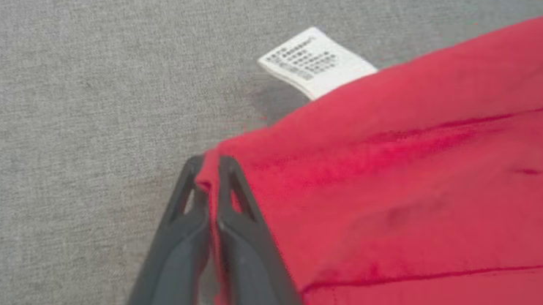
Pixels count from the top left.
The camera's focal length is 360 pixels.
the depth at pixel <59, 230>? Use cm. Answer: approx. 13.5 cm
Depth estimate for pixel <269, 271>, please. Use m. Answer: approx. 0.067 m
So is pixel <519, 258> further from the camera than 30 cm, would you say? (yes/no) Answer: no
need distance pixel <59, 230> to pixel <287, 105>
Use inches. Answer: approx. 4.3 in
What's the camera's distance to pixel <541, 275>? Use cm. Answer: approx. 16.6 cm
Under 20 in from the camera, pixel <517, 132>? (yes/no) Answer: yes
